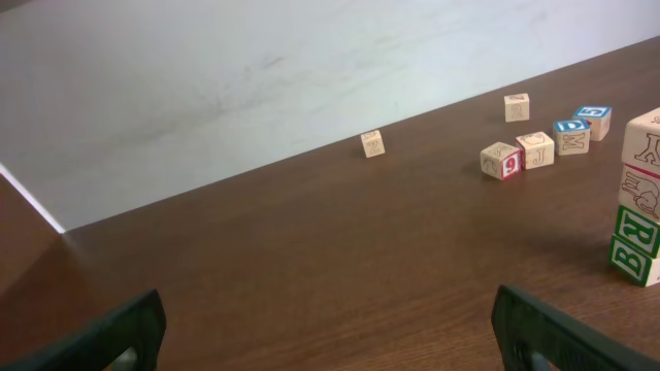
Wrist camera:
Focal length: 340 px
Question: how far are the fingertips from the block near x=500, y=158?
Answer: ~338 mm

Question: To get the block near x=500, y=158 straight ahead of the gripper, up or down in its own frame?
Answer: down

